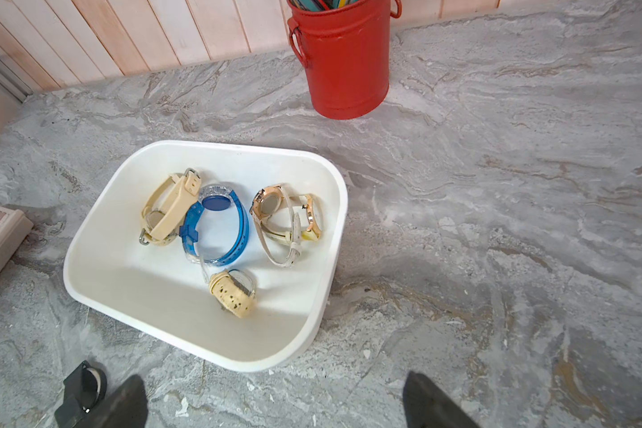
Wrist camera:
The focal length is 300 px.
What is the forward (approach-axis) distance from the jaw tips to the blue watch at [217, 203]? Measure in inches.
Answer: 9.1 inches
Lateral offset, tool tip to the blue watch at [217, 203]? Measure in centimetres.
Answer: Left: 6.8 centimetres
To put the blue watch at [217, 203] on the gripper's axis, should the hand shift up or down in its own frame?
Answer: Down
